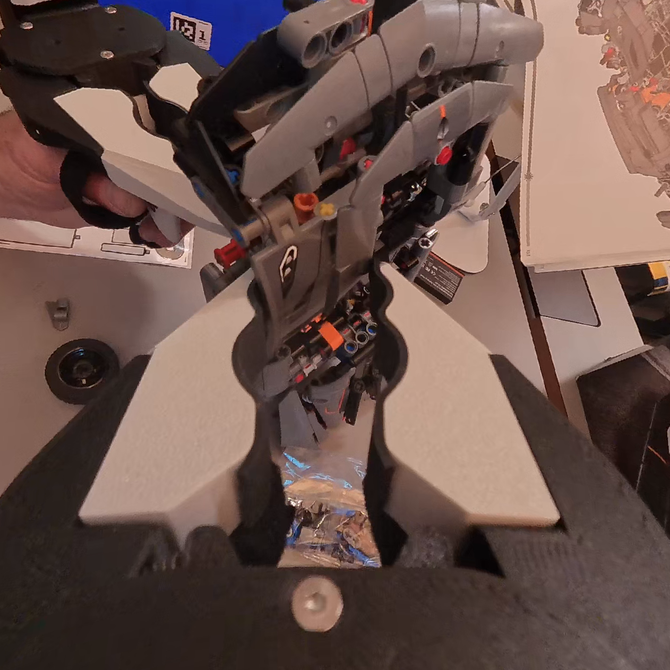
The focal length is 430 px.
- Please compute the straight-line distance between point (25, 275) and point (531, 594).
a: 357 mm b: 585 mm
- a
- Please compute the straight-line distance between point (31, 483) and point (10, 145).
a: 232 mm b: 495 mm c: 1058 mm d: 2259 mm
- a
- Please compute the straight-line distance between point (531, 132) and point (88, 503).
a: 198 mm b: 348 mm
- b
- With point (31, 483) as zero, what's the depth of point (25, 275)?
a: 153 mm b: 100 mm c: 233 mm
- c
